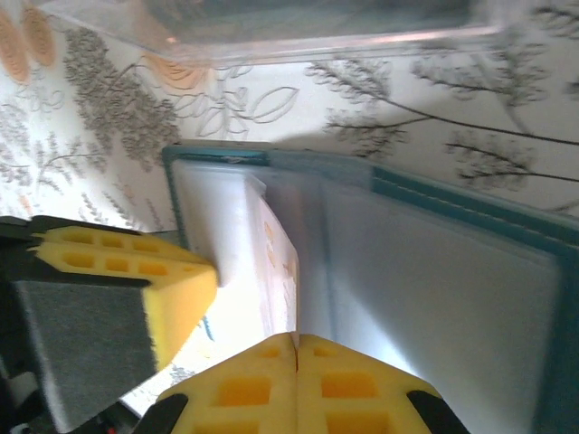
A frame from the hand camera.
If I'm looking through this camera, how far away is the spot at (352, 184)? 102 millimeters
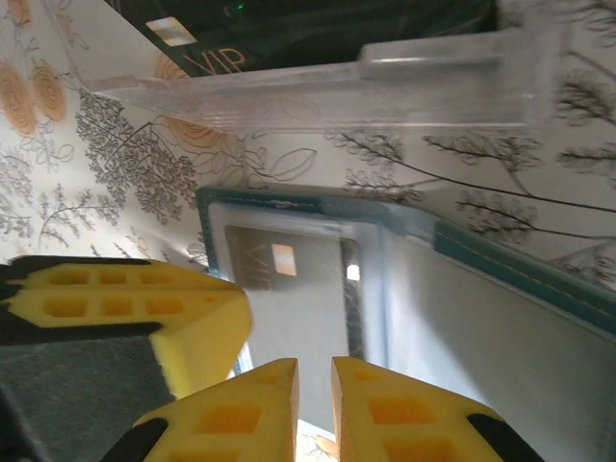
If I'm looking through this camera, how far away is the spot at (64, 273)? 110 millimeters
